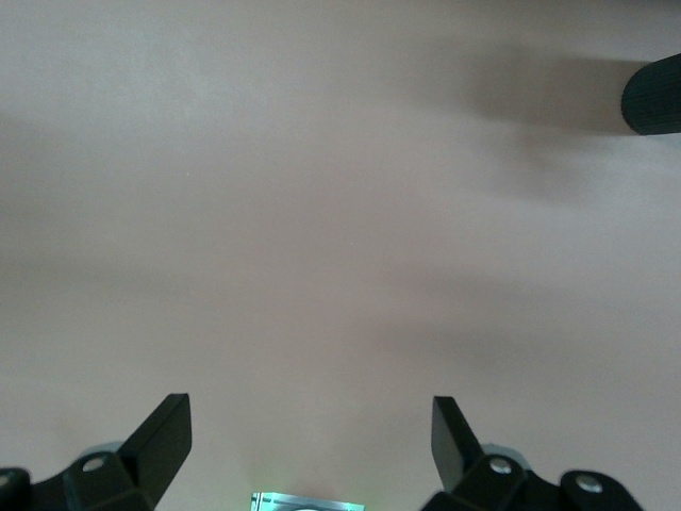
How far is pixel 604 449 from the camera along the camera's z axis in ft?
2.250

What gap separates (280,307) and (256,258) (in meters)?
0.082

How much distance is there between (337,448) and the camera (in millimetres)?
681

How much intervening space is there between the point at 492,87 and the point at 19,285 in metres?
0.739

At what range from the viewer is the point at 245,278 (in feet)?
2.005

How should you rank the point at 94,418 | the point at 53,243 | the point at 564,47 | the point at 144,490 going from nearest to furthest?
the point at 144,490
the point at 564,47
the point at 53,243
the point at 94,418

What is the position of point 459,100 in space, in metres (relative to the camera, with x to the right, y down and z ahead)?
(0.157, -0.212, 0.556)

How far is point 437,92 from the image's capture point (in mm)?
553

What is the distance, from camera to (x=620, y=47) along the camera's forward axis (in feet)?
1.779

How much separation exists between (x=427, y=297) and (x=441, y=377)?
137mm

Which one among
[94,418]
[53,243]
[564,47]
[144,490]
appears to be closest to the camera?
[144,490]

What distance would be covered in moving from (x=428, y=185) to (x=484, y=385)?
333 mm

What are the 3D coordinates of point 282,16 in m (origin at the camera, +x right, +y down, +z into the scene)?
(-0.079, -0.312, 0.529)

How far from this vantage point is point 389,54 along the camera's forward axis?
0.542 meters

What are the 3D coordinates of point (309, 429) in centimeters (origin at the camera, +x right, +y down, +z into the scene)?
(-5.6, 28.2, 67.2)

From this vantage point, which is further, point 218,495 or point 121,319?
point 218,495

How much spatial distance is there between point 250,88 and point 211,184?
141 mm

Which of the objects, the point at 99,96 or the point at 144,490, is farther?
the point at 99,96

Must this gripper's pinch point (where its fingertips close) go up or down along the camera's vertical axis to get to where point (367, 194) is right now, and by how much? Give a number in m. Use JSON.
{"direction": "up", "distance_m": 0.149}

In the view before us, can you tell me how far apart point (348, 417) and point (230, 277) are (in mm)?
296

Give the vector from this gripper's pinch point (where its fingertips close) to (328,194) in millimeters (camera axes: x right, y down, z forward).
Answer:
(-10, -149, 420)

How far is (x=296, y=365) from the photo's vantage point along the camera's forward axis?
64.5cm

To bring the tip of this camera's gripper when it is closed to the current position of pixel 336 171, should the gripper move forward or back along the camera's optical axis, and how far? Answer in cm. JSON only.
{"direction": "forward", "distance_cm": 41.3}

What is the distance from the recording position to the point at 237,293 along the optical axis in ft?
2.022

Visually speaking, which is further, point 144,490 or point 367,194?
point 367,194

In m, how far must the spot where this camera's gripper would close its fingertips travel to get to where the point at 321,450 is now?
0.581

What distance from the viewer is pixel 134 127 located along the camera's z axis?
1.835 ft
